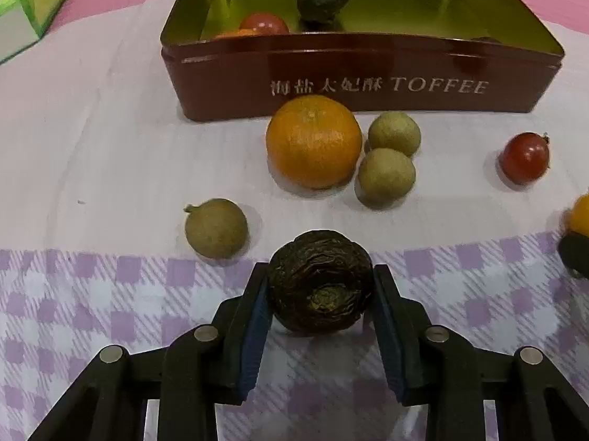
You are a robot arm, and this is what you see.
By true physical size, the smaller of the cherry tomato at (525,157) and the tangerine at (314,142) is the cherry tomato.
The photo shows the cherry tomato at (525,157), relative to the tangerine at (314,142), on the right.
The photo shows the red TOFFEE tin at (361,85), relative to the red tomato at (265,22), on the right.
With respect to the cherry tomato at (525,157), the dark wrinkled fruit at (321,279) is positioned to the left in the frame.
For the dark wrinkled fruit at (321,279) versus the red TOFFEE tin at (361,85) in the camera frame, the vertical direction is down.
